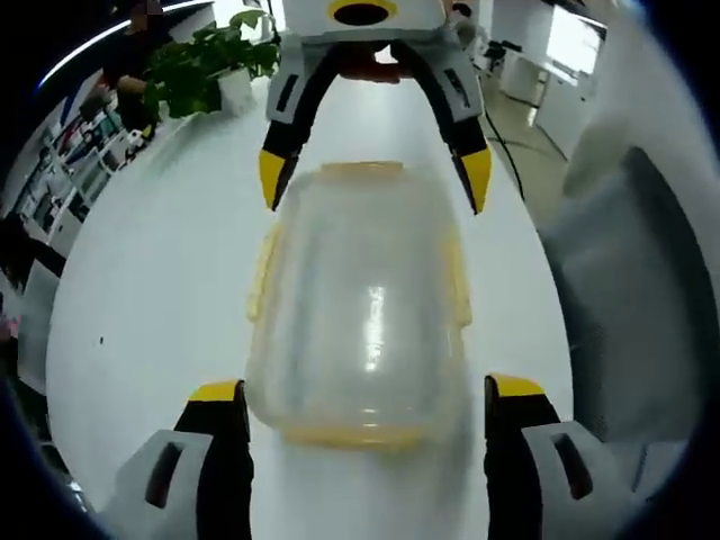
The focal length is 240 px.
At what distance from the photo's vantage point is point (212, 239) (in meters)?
0.23

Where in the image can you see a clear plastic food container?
[360, 305]

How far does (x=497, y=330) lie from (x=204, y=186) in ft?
1.36

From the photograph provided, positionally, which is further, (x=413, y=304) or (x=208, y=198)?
(x=208, y=198)

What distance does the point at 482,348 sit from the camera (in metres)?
0.17

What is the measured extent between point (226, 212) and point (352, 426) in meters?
0.27

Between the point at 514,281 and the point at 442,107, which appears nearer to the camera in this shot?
the point at 442,107

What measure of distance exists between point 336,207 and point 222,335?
0.17 m

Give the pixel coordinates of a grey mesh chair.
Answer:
[629,281]

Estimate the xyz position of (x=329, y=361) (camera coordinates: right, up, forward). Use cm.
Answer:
(-2.8, -6.8, 17.0)

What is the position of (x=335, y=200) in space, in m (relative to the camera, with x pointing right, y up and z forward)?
(-0.032, 0.075, 0.246)

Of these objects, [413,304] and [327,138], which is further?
[327,138]

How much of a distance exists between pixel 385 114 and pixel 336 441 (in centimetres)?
44.6

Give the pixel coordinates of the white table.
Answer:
(146, 281)

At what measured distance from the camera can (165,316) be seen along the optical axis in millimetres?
191

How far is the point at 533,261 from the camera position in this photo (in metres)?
0.20

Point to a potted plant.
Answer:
[201,68]

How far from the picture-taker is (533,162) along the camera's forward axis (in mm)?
1580

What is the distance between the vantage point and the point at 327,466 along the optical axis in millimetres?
132

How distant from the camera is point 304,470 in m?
0.13

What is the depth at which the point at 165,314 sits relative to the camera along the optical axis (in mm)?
192
